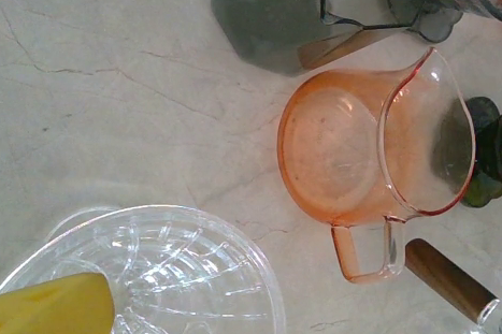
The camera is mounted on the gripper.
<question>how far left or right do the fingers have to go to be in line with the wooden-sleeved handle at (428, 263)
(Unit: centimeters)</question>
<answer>7 to the right</answer>
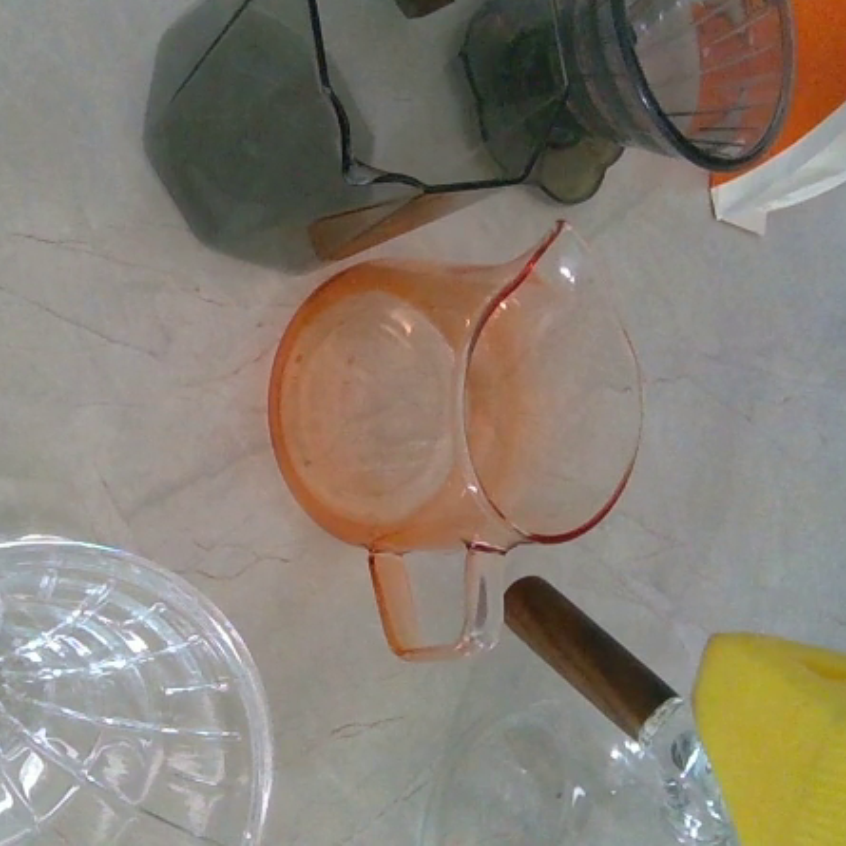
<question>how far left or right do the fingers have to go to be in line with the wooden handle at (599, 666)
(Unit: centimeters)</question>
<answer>9 to the right</answer>
